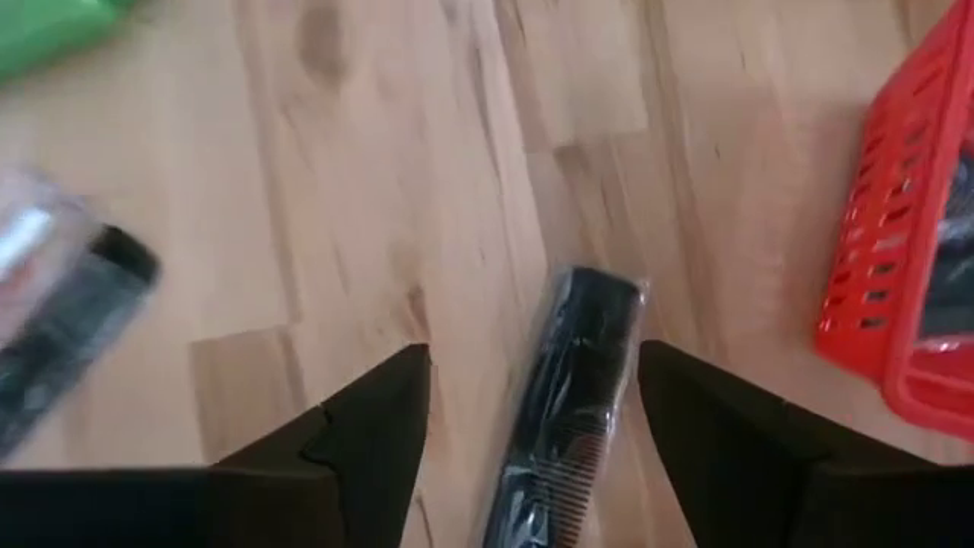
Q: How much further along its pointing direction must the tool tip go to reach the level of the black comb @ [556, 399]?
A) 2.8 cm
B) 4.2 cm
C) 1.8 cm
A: B
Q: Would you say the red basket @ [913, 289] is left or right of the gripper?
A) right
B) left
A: A
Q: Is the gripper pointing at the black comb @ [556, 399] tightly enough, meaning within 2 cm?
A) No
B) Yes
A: A
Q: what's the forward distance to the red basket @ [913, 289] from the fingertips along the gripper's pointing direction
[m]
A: 0.006 m
